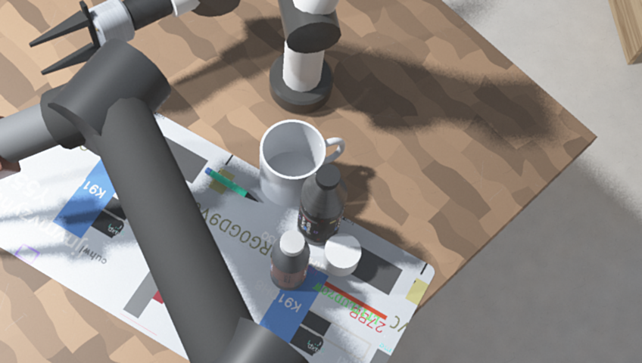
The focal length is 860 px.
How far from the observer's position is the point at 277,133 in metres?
1.182

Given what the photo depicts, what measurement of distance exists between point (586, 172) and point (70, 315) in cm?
154.5

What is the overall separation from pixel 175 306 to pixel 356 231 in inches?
16.24

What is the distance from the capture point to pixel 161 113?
1.265 metres

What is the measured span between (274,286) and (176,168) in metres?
0.299

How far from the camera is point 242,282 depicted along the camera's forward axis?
1.171 meters

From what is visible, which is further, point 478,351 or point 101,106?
point 478,351

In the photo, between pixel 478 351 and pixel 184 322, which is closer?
pixel 184 322

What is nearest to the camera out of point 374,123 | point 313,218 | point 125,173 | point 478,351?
point 125,173

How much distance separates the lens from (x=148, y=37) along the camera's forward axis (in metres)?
1.315

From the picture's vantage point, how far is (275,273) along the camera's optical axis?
112.7 centimetres

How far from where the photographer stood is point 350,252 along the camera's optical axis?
45.62 inches

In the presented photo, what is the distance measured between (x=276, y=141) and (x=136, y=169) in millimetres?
323

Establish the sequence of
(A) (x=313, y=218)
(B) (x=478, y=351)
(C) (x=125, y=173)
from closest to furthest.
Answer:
1. (C) (x=125, y=173)
2. (A) (x=313, y=218)
3. (B) (x=478, y=351)

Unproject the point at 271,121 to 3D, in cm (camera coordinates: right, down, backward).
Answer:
(-7.4, -8.9, -127.3)

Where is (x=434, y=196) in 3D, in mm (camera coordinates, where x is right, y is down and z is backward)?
(164, 21, -1245)

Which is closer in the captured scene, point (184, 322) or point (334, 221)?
point (184, 322)

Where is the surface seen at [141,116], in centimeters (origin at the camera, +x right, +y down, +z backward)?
(-20.0, -7.2, -95.6)

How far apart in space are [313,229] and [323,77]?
0.253 meters

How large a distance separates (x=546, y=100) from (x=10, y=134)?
784 millimetres

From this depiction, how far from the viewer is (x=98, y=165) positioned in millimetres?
1224

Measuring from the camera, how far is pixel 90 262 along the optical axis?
1.166 metres

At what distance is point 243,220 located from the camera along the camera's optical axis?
1207 millimetres
